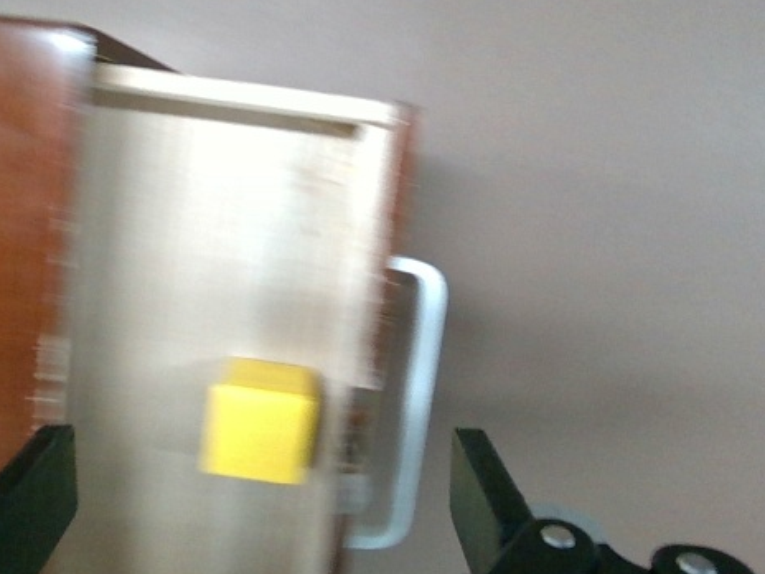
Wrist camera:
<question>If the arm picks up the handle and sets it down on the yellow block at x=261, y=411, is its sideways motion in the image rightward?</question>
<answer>no</answer>
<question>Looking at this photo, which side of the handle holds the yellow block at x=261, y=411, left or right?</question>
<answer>left</answer>
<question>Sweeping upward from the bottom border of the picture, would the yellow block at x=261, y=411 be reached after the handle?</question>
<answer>no</answer>
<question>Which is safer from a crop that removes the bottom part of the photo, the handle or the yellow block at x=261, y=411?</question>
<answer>the handle</answer>
